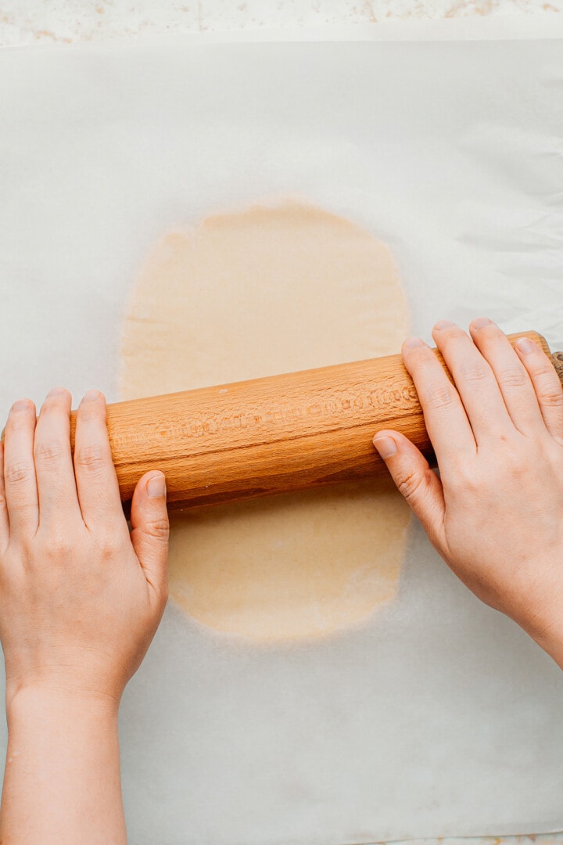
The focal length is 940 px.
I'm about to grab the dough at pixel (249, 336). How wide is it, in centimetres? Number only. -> 15.1
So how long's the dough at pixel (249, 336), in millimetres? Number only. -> 235
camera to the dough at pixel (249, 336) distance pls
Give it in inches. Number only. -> 20.2
